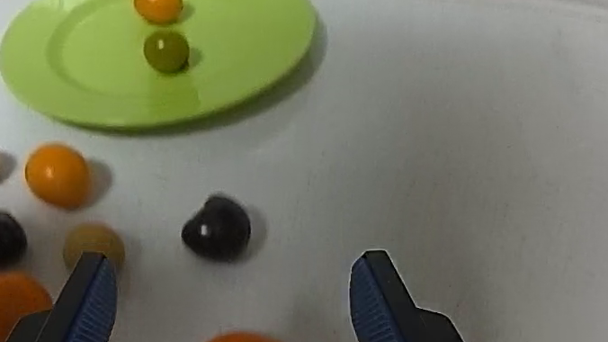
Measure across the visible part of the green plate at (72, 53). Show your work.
Real size: about 21.2 cm
Opposite edges: (4, 81), (308, 1)
Apparent size = sqrt((308 - 4)^2 + (81 - 1)^2) = 314 px
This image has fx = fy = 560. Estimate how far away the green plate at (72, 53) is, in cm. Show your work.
Distance = focal length * real size / apparent size = 560 * 21.2 / 314 = 37.8 cm
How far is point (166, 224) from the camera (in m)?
0.261
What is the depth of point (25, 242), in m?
0.238
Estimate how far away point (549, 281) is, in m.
0.219
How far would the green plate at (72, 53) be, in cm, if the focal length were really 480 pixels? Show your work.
Distance = focal length * real size / apparent size = 480 * 21.2 / 314 = 32.4 cm
